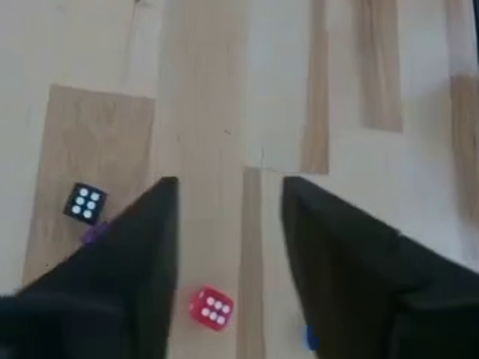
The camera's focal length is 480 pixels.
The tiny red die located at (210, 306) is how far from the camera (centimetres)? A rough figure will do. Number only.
19
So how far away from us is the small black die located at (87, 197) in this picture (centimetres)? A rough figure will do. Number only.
19
